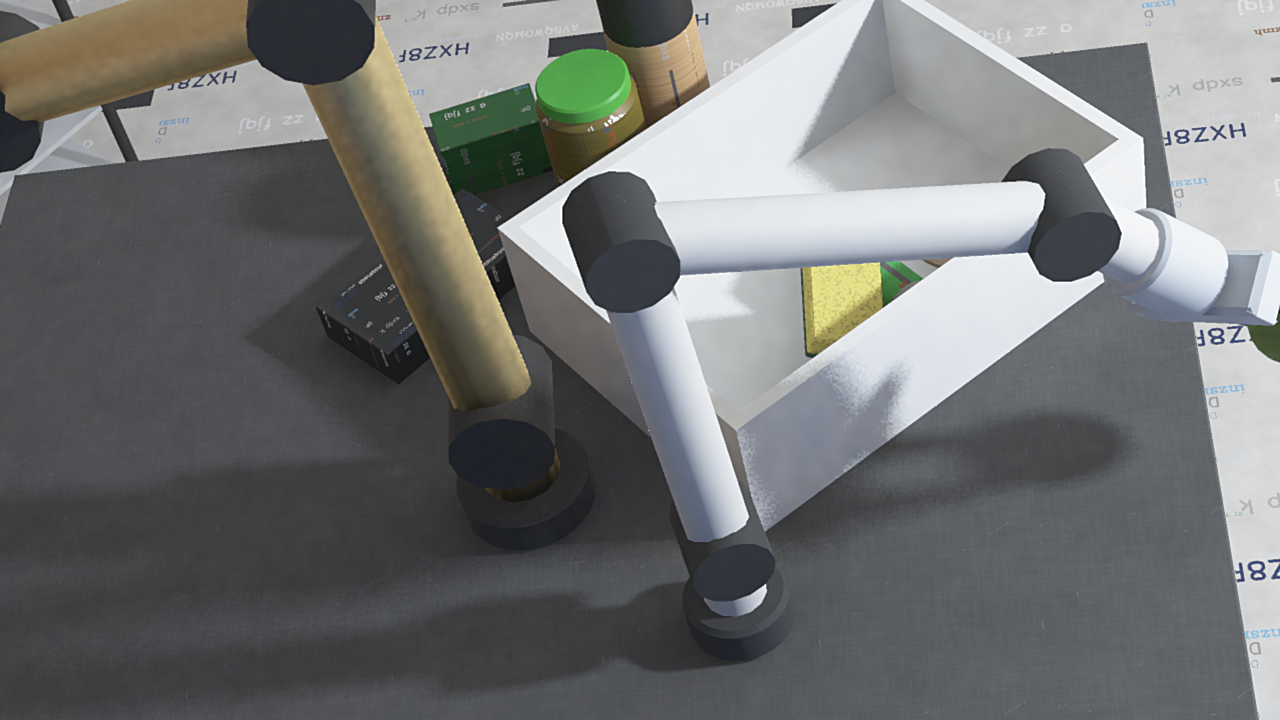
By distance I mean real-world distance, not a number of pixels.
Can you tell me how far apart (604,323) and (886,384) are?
0.705ft

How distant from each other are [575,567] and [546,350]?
0.746 ft

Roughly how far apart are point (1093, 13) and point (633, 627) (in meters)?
1.85

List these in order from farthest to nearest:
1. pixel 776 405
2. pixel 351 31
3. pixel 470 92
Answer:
pixel 470 92 → pixel 776 405 → pixel 351 31

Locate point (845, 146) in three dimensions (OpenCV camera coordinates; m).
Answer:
(0.174, -0.181, 2.095)

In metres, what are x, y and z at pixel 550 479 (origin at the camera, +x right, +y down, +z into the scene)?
(-0.067, 0.090, 1.854)

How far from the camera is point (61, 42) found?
64.43 inches

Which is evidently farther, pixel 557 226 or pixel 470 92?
pixel 470 92

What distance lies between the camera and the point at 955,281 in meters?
1.82

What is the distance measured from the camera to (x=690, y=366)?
156.6 cm

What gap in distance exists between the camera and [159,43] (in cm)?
157.8

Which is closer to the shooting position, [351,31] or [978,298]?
[351,31]

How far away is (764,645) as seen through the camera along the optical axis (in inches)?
68.89

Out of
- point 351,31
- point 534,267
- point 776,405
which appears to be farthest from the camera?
point 534,267

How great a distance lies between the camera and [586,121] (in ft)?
6.46

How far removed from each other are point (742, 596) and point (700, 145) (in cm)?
45.0

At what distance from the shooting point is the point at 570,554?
6.087ft

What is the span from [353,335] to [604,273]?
58.1 cm

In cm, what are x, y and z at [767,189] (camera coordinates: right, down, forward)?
(10.7, -14.3, 207.8)

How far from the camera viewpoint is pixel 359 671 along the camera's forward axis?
1.82 meters

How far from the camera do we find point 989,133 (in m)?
2.03

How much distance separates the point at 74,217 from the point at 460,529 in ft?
1.83

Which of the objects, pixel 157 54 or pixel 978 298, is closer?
pixel 157 54
